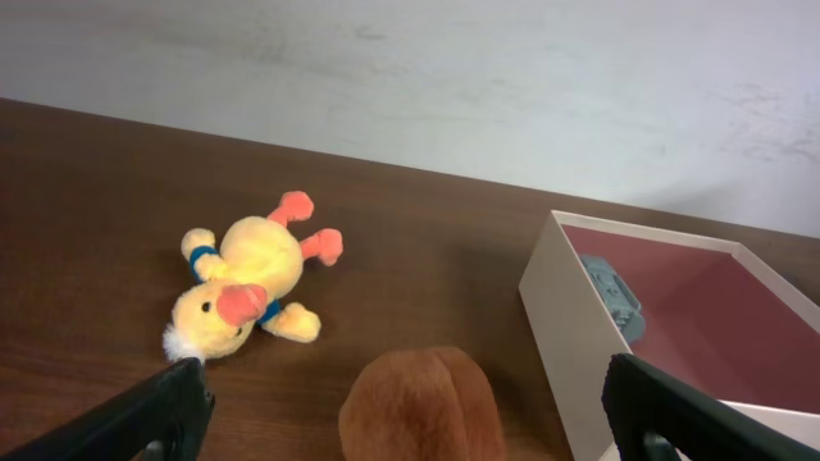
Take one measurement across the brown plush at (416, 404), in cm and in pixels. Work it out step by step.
Actual span ≈ 7.9 cm
Endpoints: (344, 404), (495, 404)
Span in the image = 495 − 344 = 151 px
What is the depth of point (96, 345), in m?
0.274
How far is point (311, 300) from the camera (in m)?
0.349
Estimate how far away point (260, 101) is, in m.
0.575
